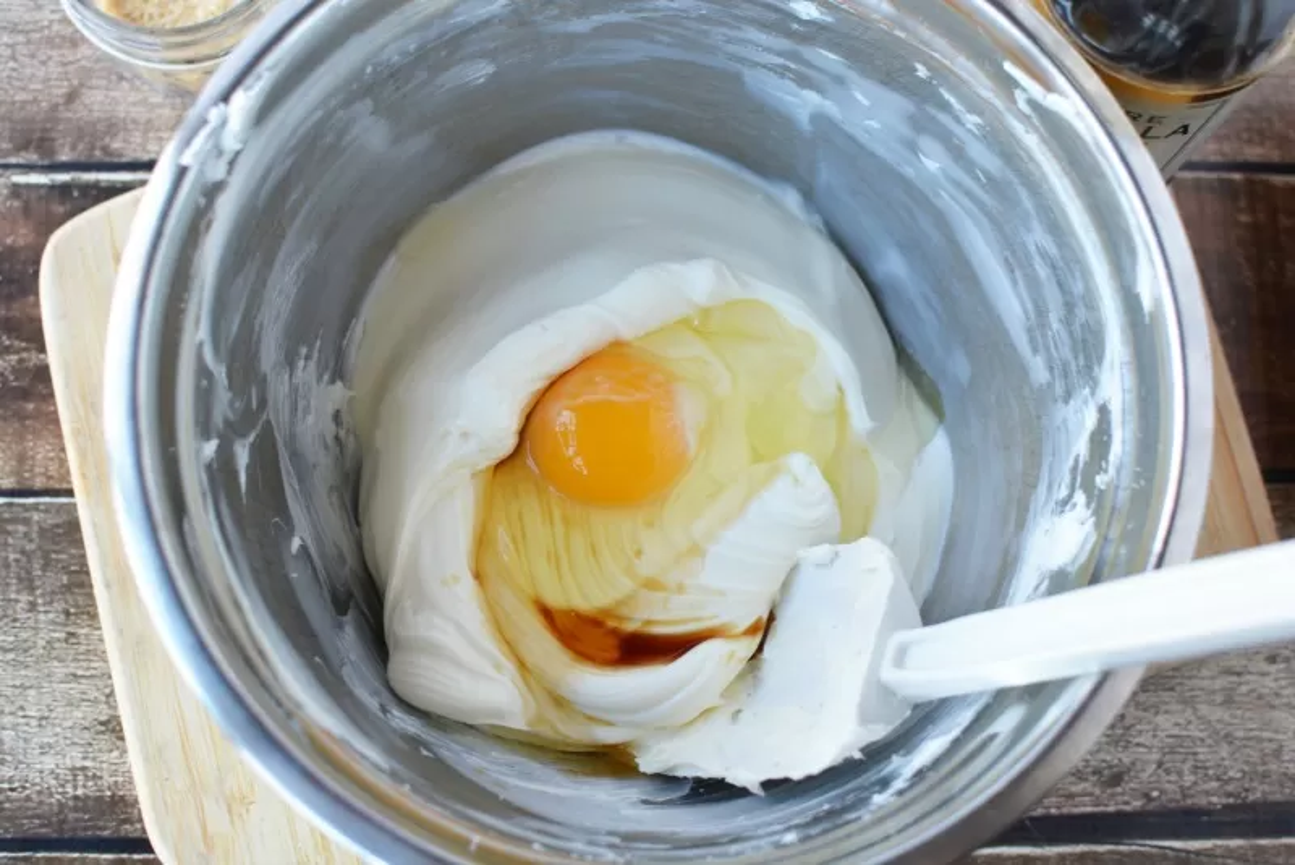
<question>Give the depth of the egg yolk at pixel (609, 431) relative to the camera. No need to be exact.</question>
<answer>0.39 m.</answer>
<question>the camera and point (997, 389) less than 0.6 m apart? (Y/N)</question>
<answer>Y.</answer>
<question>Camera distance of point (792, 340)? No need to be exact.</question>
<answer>0.41 m.</answer>
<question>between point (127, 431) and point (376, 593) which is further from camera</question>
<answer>Point (376, 593).</answer>
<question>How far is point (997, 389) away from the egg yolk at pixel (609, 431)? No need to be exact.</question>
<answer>0.09 m.</answer>
